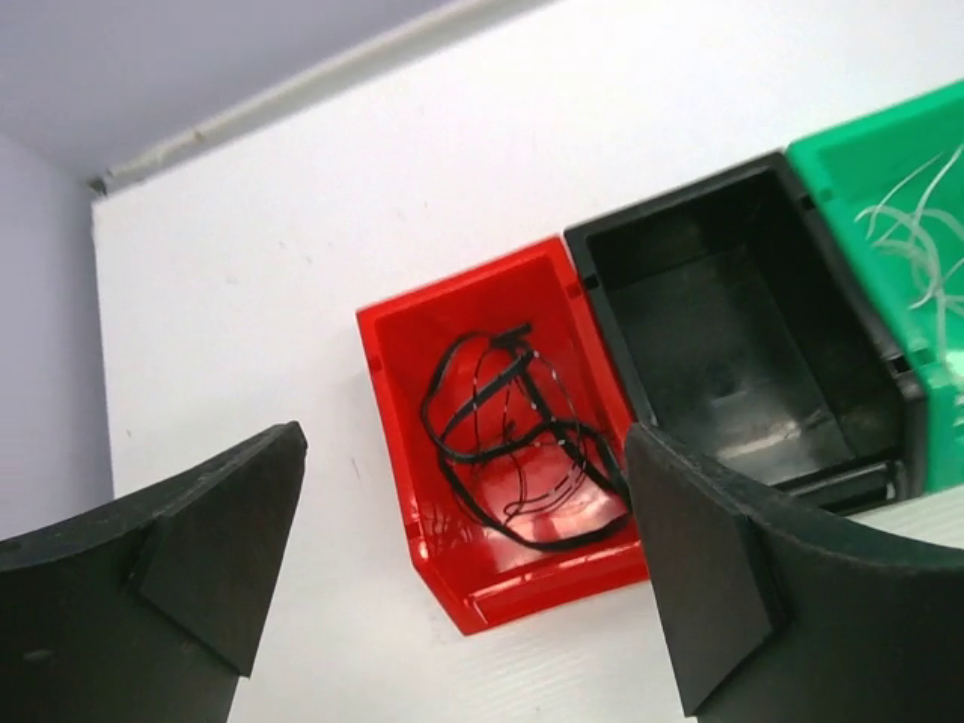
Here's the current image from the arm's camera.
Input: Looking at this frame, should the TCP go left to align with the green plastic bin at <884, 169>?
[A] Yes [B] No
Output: B
